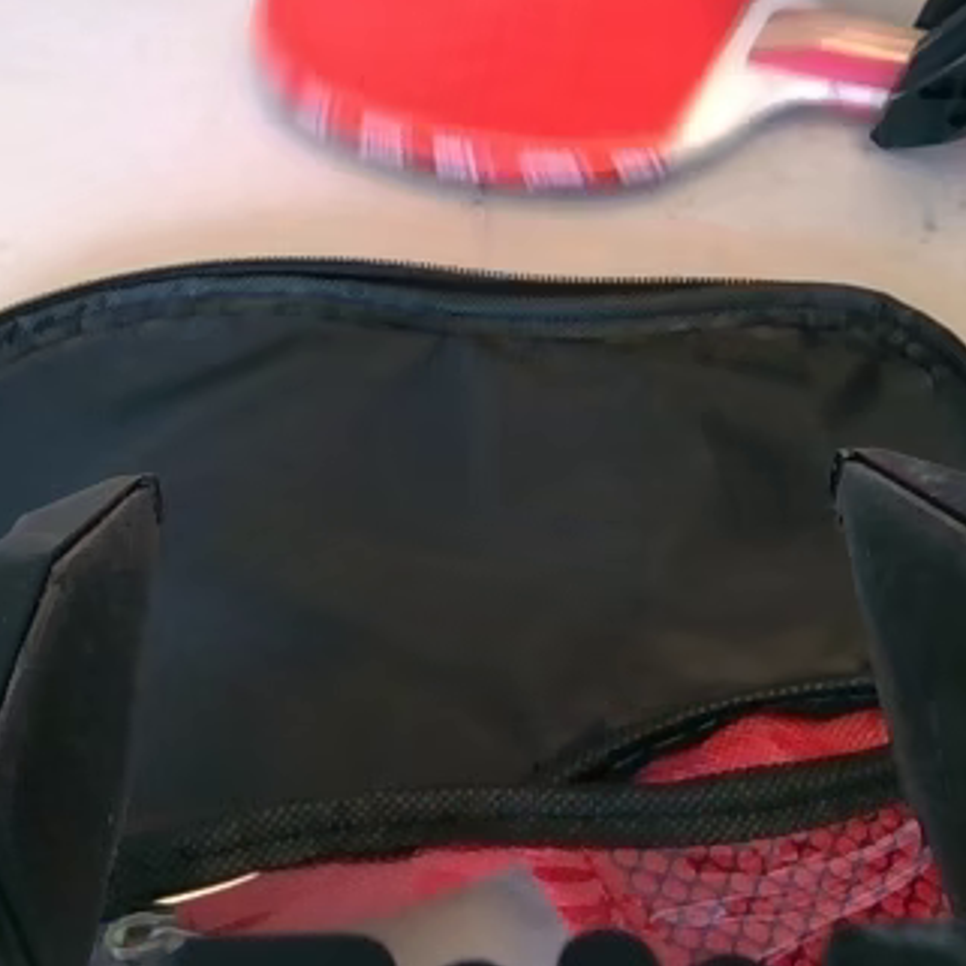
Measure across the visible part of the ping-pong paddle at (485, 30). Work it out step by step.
Physical size ≈ 19.2 cm
Edge pixels: (257, 30), (901, 30)
Size in the image = 901 - 257 = 644 px
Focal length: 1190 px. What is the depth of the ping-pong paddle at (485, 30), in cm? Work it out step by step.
Depth = focal length * physical size / size in the image = 1190 * 19.2 / 644 = 35.5 cm
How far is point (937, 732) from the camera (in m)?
0.099
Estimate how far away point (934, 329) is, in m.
0.270
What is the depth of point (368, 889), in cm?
19.9
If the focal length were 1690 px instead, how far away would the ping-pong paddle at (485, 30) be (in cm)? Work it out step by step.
Depth = focal length * physical size / size in the image = 1690 * 19.2 / 644 = 50.4 cm
